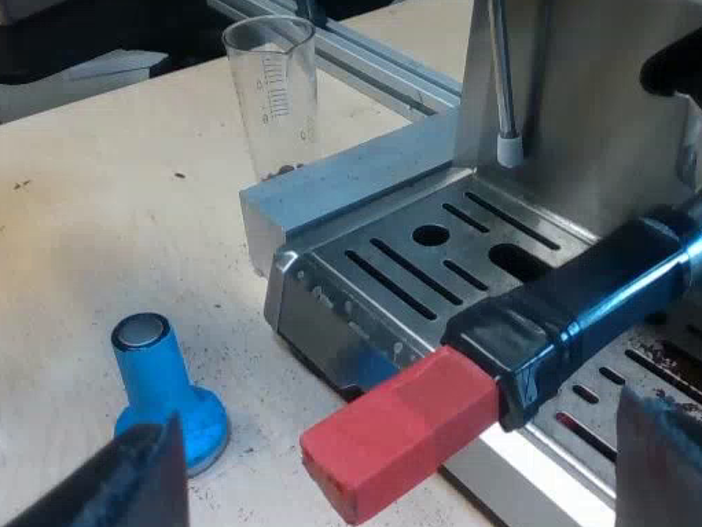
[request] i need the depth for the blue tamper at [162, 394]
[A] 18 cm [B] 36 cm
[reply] B
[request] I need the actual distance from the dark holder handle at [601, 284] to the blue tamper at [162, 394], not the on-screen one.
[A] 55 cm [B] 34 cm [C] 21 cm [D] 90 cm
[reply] C
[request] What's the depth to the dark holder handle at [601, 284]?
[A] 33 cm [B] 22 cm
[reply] B
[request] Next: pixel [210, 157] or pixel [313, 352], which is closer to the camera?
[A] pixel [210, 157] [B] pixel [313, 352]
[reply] B
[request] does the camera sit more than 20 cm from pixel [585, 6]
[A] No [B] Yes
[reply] B
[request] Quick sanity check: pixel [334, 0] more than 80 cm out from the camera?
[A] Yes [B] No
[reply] A
